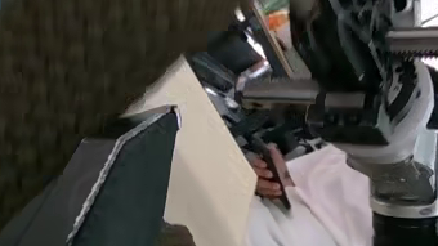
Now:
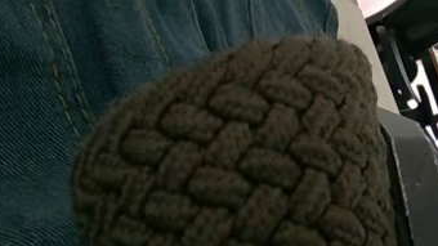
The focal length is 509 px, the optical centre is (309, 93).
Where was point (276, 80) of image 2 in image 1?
moved
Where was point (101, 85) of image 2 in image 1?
out of view
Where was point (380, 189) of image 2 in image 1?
on the gripper
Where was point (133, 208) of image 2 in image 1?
on the gripper
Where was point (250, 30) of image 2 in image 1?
out of view
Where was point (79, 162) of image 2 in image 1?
on the gripper
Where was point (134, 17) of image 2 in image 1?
out of view
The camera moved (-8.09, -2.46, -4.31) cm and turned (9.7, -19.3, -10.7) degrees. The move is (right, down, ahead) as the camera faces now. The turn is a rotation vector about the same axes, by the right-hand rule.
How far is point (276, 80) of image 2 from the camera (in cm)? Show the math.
In image 1: it moved, so can't triangulate
Depth ≈ 6.3 cm
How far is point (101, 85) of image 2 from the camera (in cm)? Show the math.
In image 1: out of view, so can't triangulate
Depth ≈ 16.0 cm
